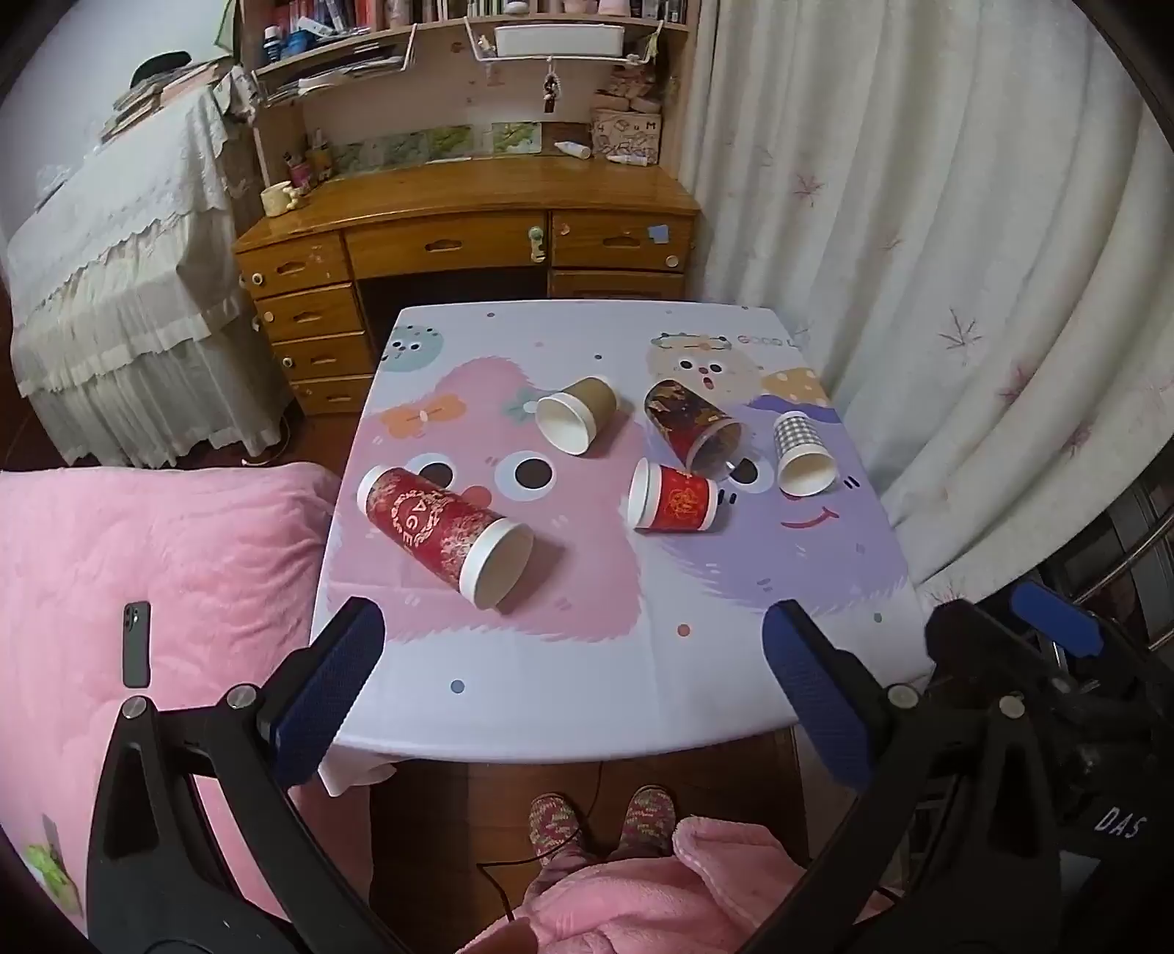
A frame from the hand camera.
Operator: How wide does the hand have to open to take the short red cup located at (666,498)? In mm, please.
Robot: The width across the short red cup located at (666,498) works out to 65mm.
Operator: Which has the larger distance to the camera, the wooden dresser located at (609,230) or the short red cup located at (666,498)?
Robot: Comparing the short red cup located at (666,498) and the wooden dresser located at (609,230), the more distant object is the wooden dresser.
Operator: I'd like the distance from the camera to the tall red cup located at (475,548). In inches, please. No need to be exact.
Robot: The tall red cup located at (475,548) appears at a camera distance of 15in.
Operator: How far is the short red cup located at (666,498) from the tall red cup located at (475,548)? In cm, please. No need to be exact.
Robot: A string stretched from the short red cup located at (666,498) to the tall red cup located at (475,548) would measure 20cm.
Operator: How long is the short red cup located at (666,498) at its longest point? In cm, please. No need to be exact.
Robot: Tip to tip, the short red cup located at (666,498) measures about 10cm.
